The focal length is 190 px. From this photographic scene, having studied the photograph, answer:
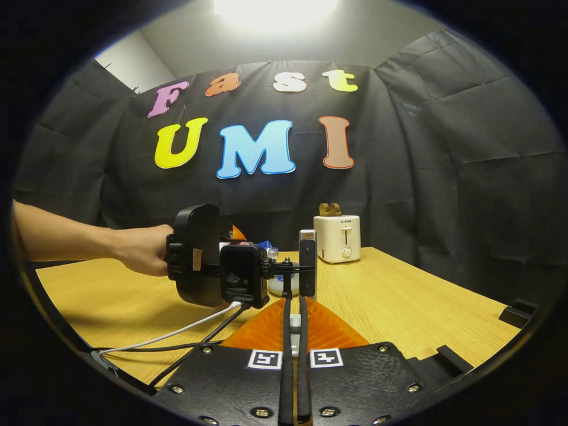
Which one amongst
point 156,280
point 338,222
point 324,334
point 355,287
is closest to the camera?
point 324,334

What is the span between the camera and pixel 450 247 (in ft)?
1.51

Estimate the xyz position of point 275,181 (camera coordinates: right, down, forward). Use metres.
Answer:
(-0.036, -0.148, 0.779)

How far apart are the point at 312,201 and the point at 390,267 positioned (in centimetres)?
44.6

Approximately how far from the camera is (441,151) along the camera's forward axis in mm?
510

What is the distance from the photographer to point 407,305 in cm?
21.6

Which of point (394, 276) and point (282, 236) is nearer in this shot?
point (394, 276)

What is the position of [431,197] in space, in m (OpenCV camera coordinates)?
(0.568, -0.072, 0.559)

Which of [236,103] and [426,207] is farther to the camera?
[236,103]

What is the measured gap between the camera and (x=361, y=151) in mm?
784

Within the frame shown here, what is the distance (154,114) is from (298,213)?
1.15 meters

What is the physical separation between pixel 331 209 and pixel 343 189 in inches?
8.13

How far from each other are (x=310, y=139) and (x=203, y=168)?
1.668 feet

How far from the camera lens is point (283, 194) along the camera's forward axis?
2.552 feet

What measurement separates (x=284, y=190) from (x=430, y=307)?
0.69 meters

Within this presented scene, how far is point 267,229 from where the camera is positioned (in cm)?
78.1

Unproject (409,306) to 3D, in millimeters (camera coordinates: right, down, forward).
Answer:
(197, 166, 211)

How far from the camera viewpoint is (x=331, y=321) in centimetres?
9.7

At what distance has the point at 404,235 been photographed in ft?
2.18

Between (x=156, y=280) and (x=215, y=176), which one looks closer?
(x=156, y=280)

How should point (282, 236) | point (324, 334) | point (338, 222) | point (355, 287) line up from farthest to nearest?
point (282, 236), point (338, 222), point (355, 287), point (324, 334)

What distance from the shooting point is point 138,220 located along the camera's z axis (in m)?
0.75

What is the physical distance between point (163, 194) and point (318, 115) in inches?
34.56
